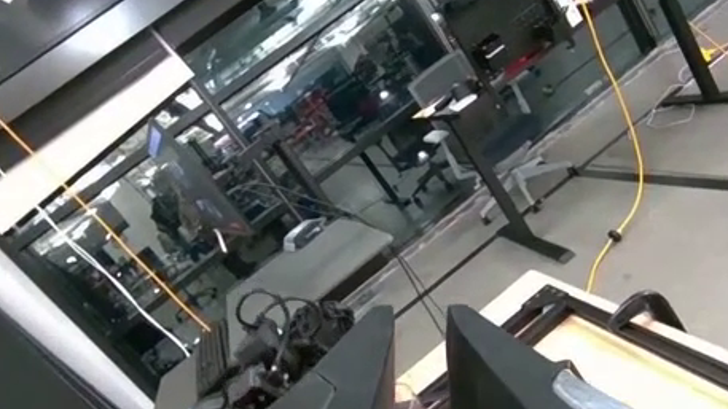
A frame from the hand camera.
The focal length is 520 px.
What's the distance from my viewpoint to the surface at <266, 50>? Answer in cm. About 367.4 centimeters
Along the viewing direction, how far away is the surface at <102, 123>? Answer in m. About 3.356 meters
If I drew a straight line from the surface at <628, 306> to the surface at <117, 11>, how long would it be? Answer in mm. About 3391 millimeters
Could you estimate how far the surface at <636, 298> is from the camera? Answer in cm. About 67.8 centimeters
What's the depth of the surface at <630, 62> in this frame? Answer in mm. About 4401 millimeters
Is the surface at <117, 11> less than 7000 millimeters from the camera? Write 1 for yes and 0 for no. 1
